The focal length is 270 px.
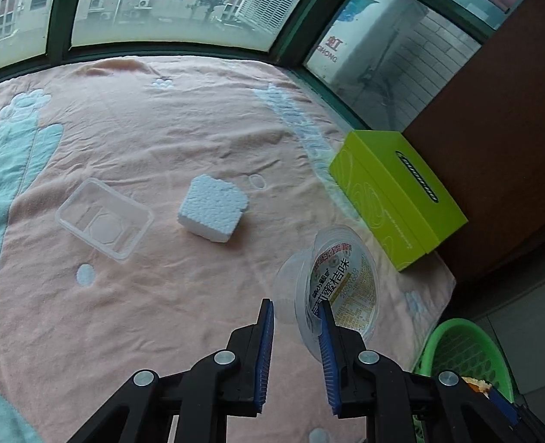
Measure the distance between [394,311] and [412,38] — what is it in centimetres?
117.7

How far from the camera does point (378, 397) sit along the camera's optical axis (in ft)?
0.185

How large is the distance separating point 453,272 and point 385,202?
0.775 feet

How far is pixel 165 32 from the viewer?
18.44 inches

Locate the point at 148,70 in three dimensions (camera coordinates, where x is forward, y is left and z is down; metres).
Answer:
(0.406, 0.239, -0.288)

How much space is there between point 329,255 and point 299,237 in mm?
191

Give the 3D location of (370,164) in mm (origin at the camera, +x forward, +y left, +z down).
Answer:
(357, -139, -84)

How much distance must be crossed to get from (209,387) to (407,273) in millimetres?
371

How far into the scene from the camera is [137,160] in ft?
0.917

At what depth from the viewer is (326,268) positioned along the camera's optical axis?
12.3 centimetres

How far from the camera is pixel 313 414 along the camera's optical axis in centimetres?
19.0

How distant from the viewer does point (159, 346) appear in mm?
181

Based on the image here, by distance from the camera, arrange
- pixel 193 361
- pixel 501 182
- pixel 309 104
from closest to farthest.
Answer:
1. pixel 193 361
2. pixel 501 182
3. pixel 309 104

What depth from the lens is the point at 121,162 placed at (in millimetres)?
268

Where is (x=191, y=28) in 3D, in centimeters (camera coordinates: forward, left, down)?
(50.1, 20.6, -47.1)

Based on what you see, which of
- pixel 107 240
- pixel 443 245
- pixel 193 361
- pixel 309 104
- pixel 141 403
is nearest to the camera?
pixel 141 403

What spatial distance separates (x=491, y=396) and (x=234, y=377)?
9.29 inches

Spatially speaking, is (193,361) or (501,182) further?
(501,182)

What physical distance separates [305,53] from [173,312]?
2.588 feet

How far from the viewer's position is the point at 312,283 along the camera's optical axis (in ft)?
0.380

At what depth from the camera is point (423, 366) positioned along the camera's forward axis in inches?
9.05

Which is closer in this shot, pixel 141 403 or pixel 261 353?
pixel 141 403

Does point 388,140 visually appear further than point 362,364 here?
Yes
